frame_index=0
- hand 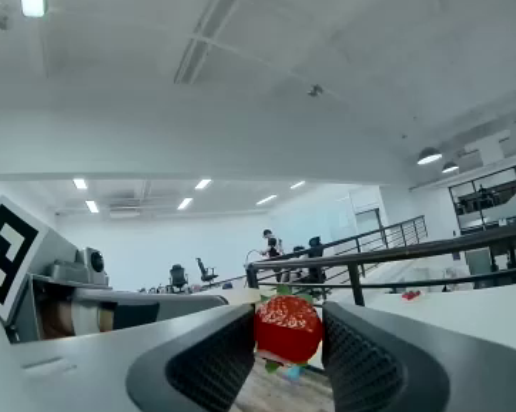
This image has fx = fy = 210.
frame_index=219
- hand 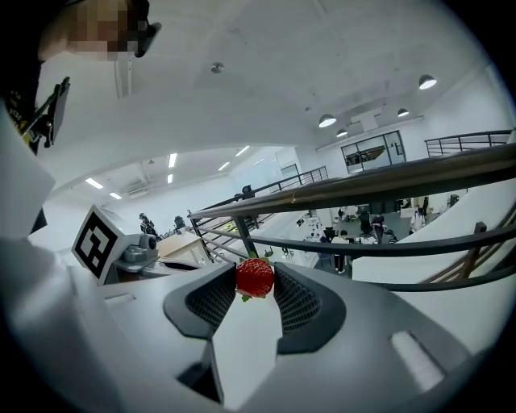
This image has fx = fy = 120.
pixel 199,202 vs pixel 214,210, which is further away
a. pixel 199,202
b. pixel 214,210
a
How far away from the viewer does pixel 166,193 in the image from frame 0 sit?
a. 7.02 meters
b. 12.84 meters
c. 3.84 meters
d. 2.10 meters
a
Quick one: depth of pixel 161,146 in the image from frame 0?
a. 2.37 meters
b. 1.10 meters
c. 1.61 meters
a
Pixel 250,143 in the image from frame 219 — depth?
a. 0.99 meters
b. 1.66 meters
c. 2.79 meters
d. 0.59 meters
c
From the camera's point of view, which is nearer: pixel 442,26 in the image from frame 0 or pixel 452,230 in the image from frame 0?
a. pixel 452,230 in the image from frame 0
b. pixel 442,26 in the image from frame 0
b
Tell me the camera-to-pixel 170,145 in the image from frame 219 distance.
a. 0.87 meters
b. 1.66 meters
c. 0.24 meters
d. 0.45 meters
b
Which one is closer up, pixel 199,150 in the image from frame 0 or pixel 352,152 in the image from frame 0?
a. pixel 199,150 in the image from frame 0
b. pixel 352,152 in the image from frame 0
a
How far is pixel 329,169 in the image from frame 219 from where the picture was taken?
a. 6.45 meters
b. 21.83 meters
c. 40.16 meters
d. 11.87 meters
a
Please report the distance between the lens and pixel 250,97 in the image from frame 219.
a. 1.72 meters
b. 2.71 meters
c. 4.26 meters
b
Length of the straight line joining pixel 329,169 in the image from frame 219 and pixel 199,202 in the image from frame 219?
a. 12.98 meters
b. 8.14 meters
b
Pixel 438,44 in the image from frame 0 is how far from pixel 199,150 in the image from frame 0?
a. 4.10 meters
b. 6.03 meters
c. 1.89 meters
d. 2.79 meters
a
